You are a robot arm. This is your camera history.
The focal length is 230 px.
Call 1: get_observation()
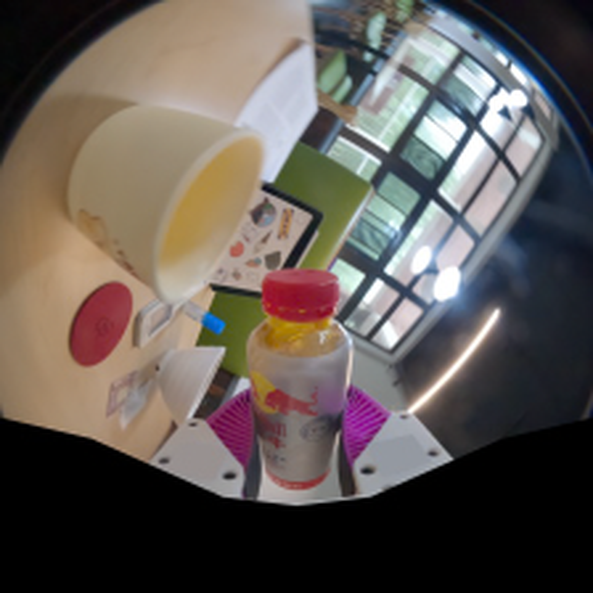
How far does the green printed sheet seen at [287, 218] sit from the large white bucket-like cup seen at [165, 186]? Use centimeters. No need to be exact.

42 cm

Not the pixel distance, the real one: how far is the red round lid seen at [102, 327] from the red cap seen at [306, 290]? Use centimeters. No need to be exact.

18 cm

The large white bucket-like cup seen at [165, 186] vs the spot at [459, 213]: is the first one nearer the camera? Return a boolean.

True

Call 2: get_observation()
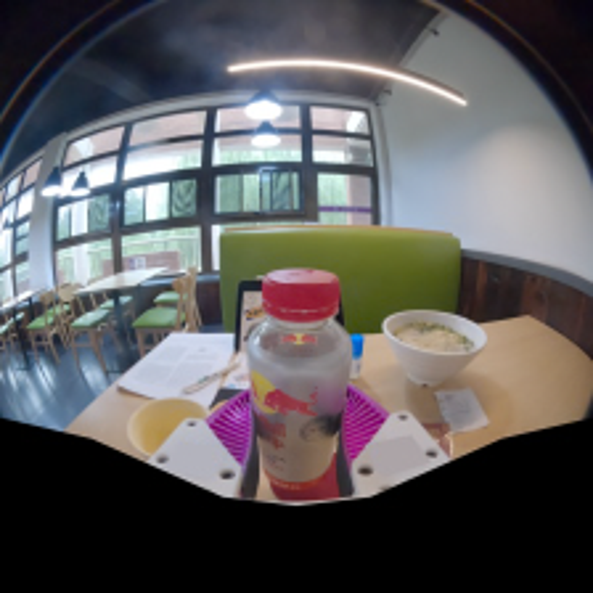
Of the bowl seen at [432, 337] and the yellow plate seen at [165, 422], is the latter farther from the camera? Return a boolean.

False

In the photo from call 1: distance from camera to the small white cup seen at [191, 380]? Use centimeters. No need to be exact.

33 cm

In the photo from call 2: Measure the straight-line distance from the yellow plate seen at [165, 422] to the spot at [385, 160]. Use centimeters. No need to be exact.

321 cm

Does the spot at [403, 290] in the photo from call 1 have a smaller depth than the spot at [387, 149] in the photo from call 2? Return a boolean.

False

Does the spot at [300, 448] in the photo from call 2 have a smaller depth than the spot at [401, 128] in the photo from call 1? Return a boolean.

True

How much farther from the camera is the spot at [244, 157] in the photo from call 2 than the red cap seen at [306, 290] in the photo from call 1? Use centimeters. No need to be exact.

242 cm

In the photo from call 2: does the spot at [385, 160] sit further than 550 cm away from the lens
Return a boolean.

False

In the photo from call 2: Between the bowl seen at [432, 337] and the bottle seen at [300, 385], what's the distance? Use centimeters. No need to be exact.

37 cm

